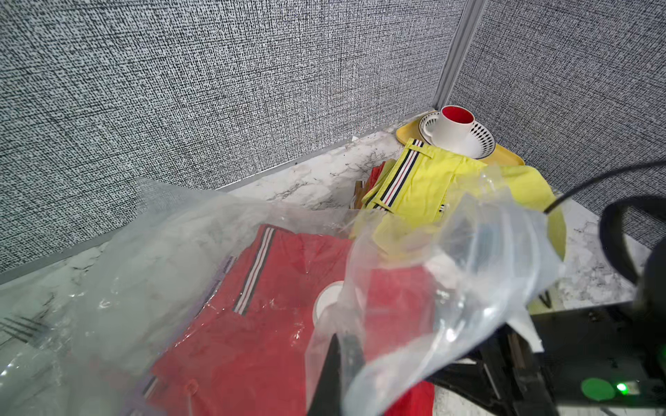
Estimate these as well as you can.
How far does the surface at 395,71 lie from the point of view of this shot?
~25.2 inches
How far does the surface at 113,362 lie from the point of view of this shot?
~12.1 inches
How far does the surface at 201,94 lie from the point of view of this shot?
~16.1 inches
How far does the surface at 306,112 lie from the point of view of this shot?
~21.8 inches
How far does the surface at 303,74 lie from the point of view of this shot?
~19.5 inches
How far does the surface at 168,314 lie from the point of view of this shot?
~13.6 inches
